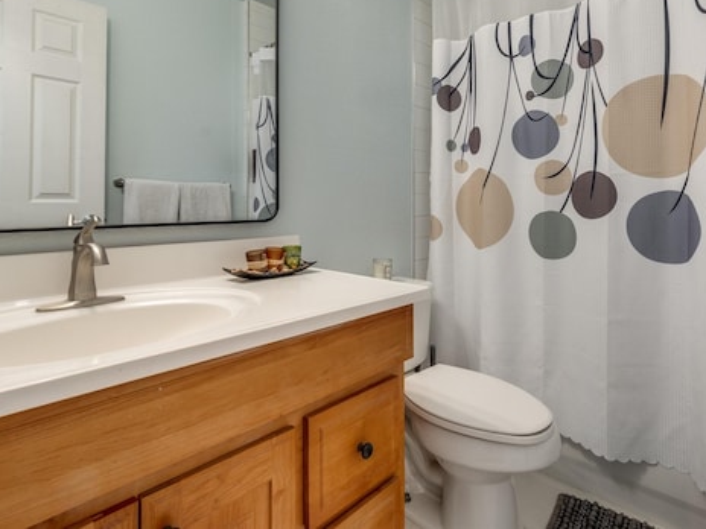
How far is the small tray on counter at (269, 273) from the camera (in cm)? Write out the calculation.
Edge pixels: (224, 272), (316, 263)
True span ≈ 22.7 cm
Span in the image = √((316 − 224)² + (272 − 263)²) = 92 px
Focal length ≈ 430 px
Depth = focal length × true span ÷ span in the image = 430 × 22.7 ÷ 92 = 106.1 cm
